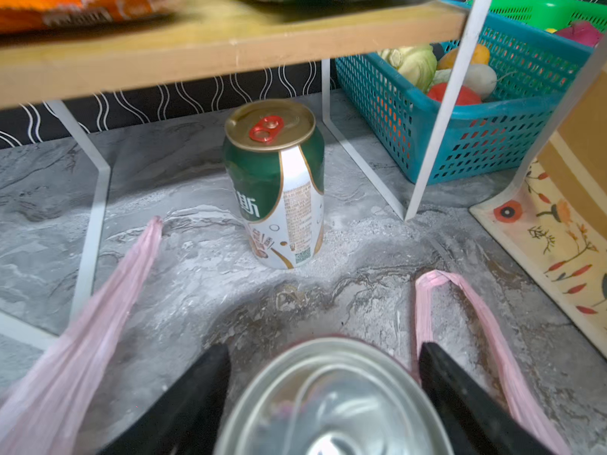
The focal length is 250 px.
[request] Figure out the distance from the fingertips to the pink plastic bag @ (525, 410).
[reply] roughly 13.3 cm
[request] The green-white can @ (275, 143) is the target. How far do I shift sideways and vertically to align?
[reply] 2.6 cm to the left and 5.7 cm up in the tool frame.
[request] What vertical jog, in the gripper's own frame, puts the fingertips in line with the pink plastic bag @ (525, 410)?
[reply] In the gripper's own frame, the vertical correction needed to align with the pink plastic bag @ (525, 410) is 6.8 cm down.
